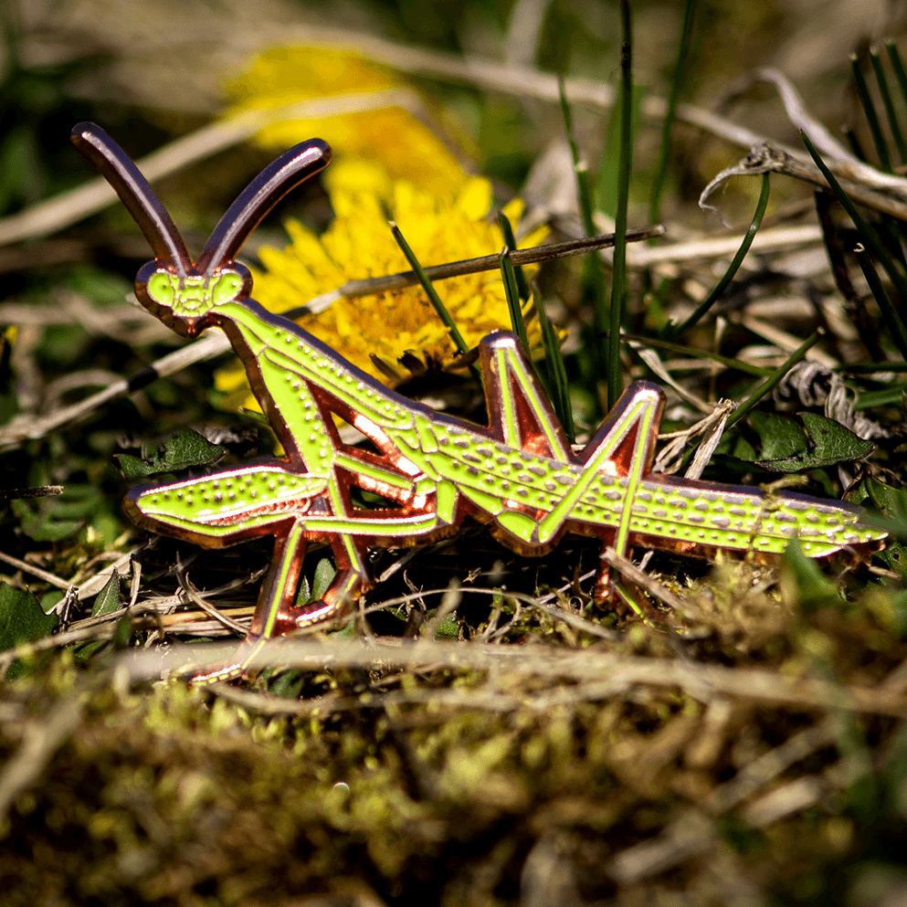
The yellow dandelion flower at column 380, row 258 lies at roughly 3.8 inches from the camera.
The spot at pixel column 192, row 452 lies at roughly 3.6 inches from the camera.
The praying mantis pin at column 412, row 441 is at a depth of 3.3 inches.
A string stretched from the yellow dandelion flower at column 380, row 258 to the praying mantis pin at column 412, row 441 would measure 0.8 inches.
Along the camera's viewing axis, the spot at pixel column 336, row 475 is 3.3 inches out.
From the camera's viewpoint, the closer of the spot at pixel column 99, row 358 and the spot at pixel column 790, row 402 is the spot at pixel column 790, row 402.
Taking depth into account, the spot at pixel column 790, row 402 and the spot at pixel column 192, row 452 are 2.0 inches apart.
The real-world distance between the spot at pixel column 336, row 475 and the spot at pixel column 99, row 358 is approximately 1.9 inches.
